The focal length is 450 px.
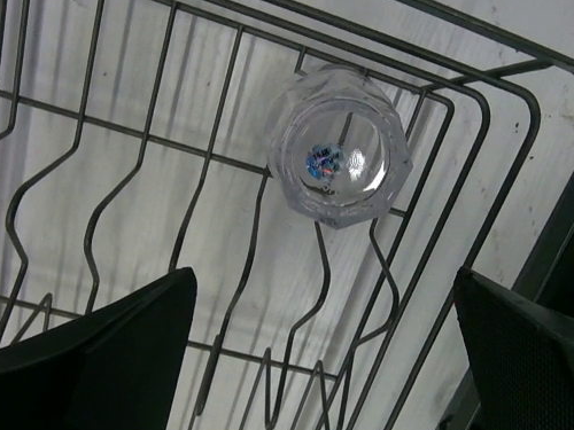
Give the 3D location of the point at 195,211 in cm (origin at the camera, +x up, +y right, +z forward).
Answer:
(0.2, -5.0, 25.5)

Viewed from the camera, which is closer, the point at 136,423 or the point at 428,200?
the point at 136,423

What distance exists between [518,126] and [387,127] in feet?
0.426

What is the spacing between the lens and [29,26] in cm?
22.7

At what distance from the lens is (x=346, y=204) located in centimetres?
15.5

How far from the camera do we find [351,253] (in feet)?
0.853

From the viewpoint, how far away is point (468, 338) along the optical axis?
129 millimetres

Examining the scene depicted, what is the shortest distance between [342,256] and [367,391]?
9.9 centimetres

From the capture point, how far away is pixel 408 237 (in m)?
0.256

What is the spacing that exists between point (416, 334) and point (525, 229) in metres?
0.092

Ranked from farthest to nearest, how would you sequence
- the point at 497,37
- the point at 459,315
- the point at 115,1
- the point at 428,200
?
1. the point at 428,200
2. the point at 115,1
3. the point at 459,315
4. the point at 497,37

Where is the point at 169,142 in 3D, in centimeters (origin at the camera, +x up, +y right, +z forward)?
(3.8, -6.1, 24.2)

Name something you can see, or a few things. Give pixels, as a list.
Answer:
- clear glass (341,151)

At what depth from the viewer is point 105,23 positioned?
225 millimetres

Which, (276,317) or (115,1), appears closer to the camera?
(115,1)

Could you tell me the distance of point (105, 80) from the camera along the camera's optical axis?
0.768 ft

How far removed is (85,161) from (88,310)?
0.090 m

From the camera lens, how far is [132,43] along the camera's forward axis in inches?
8.97
